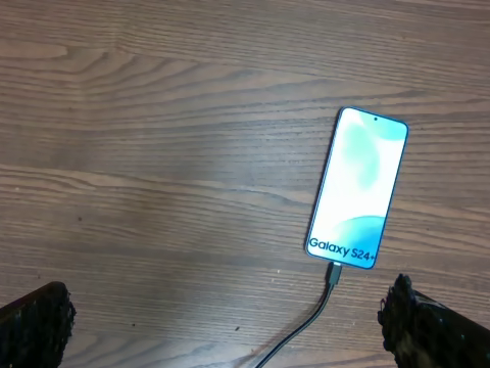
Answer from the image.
**Question:** Which way is the phone at 357,188 from the fingertips, left or right, and how far?
[1] 0.127 m left
[2] 0.127 m right
**Answer:** 2

**Question:** How far forward must the end effector still travel before its fingertips come level with the phone at 357,188?
[1] 0.053 m
[2] 0.233 m
[3] 0.111 m
[4] 0.488 m
**Answer:** 2

